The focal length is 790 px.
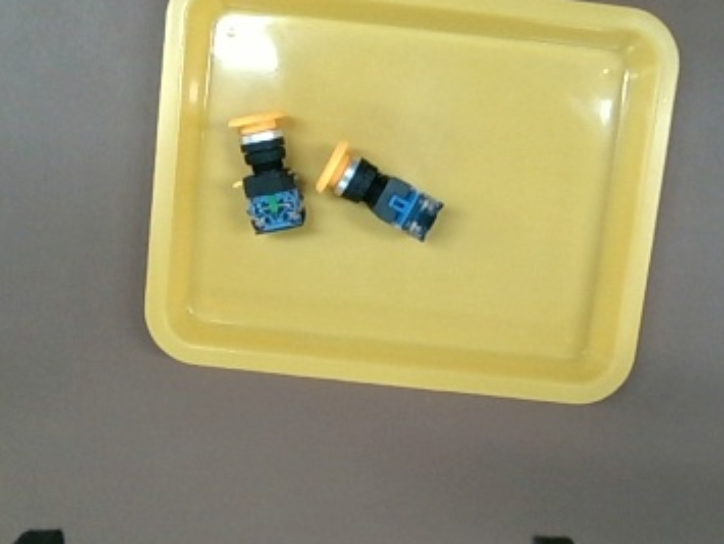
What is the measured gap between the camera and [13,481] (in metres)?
0.578

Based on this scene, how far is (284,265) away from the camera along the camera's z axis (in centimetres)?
55.9

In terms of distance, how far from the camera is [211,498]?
57.9 centimetres

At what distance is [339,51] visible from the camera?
540 millimetres

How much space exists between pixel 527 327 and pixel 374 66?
213 mm

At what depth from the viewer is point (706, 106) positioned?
543 millimetres

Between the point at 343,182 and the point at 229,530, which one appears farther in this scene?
the point at 229,530

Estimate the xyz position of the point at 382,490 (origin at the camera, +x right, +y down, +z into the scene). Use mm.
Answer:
(15, 159, 578)

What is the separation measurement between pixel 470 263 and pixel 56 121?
12.03 inches

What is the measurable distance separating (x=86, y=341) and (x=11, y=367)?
0.059 m

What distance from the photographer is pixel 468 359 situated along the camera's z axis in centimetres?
56.4

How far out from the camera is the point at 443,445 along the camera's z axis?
57.4 centimetres

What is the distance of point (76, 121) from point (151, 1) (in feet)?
0.321

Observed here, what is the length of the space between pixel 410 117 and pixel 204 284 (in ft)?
0.612

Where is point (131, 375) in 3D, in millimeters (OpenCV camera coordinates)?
(-166, 75, 568)

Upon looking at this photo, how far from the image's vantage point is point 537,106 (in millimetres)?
545

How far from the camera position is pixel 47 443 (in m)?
0.574

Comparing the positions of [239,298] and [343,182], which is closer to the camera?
[343,182]

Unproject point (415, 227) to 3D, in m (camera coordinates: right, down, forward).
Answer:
(0.035, -0.030, 0.521)

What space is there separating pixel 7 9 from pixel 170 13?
0.119 meters

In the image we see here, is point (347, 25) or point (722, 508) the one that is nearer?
point (347, 25)
